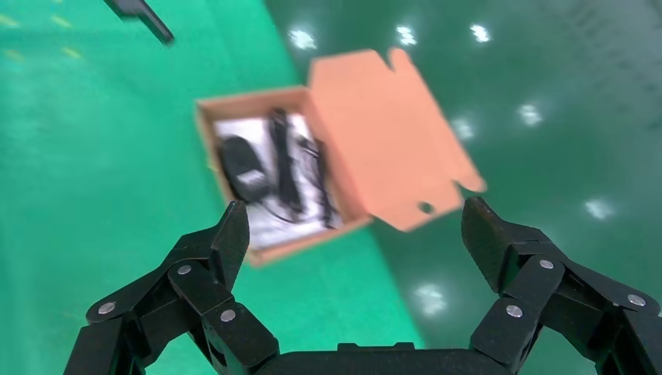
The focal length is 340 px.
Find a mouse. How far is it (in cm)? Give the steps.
Location: (243, 167)
Endpoints: (227, 136), (259, 201)
Span in pixels = √((259 - 227)² + (201 - 136)²) = 72 px
Real span ≈ 10.7 cm
Depth = focal length × real span / span in pixels = 340 × 10.7 / 72 = 50.5 cm
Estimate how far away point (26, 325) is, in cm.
34.3
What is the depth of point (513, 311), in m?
0.08
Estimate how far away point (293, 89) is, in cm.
52.8
